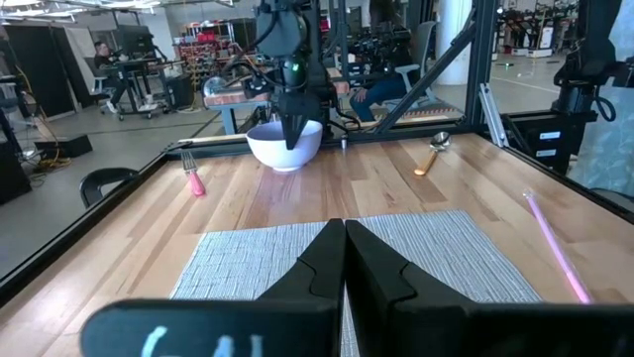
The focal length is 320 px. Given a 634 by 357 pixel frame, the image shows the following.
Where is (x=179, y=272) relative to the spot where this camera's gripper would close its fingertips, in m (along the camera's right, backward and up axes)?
(-0.166, -0.247, -0.083)

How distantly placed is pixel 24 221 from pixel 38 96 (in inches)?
73.46

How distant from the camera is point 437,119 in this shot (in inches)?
27.55

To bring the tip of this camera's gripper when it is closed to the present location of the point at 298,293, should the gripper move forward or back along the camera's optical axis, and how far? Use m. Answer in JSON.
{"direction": "back", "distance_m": 0.050}

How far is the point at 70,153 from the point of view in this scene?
3156 mm

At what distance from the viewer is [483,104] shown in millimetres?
614

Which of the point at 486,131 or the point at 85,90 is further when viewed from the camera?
the point at 85,90

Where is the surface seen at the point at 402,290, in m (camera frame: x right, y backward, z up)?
(0.016, -0.061, -0.021)

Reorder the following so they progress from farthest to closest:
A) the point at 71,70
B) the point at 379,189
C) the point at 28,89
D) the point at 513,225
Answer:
the point at 71,70 > the point at 28,89 > the point at 379,189 > the point at 513,225

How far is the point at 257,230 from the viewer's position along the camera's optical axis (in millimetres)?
414

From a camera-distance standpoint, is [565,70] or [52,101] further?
[52,101]

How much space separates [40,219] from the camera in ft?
7.03

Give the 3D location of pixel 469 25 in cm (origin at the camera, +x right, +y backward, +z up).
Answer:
(28.0, -59.4, 29.0)

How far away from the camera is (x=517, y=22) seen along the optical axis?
3.65m

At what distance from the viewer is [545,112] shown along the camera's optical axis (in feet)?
2.09

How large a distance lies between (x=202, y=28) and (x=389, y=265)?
4438 millimetres

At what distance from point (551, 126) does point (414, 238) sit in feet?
1.50

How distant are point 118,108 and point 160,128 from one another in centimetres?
85.4

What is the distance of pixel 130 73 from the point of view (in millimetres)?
3846

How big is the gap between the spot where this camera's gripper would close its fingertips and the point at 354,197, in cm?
36.0

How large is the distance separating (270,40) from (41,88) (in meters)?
4.13

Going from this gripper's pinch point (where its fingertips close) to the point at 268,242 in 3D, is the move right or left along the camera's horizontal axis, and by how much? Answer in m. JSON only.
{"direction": "left", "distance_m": 0.071}

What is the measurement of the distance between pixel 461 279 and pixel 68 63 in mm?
4650

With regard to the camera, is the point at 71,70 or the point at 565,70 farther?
the point at 71,70

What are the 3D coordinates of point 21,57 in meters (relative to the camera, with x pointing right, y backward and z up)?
(-2.952, -3.148, 1.224)

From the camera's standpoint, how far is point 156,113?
4076 millimetres

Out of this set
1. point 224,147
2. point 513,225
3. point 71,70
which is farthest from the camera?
point 71,70
